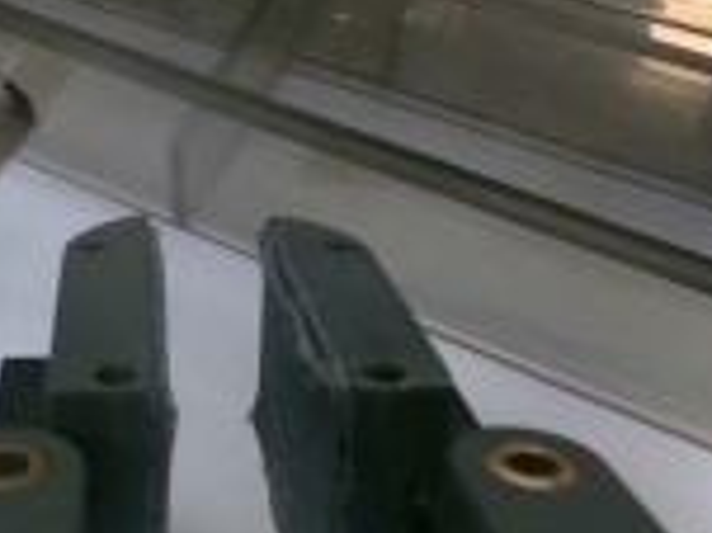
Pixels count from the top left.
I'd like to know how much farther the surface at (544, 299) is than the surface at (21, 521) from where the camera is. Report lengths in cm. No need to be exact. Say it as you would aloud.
five centimetres
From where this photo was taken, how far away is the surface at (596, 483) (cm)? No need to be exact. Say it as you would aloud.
seven centimetres
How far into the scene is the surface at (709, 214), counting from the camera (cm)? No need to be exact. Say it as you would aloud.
twenty-one centimetres
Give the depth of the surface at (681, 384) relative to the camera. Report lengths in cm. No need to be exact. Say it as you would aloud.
eleven centimetres
